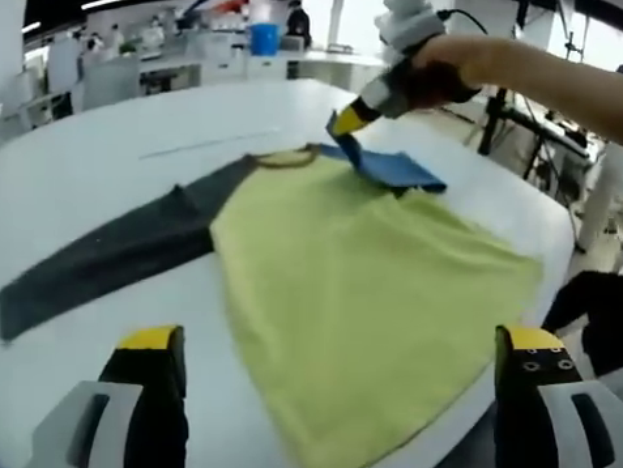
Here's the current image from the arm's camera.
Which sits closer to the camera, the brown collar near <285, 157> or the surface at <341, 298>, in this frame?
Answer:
surface at <341, 298>
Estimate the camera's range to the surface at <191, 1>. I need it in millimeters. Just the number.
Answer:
4112
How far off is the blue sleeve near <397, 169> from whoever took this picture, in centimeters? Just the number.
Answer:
44.9
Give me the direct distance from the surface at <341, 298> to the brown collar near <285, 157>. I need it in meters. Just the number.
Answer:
0.285
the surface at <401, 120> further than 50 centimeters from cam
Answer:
Yes.
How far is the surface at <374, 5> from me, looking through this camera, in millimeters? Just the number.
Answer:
4075
